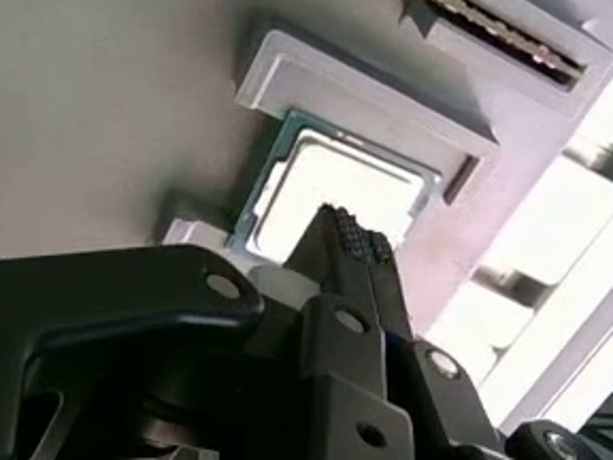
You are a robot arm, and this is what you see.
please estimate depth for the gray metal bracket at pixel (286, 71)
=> Around 17.5 centimeters
